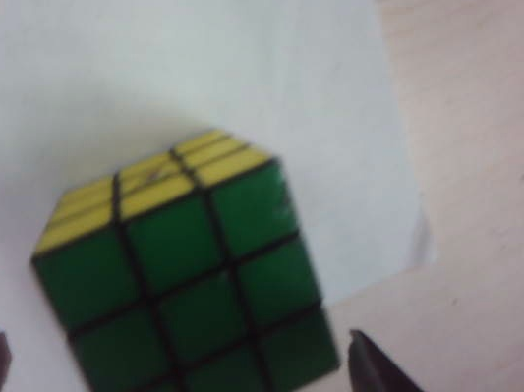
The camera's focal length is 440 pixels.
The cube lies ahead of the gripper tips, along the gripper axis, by 0.8 cm.
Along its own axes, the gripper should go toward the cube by 0.0 cm to the left and 1.3 cm up.
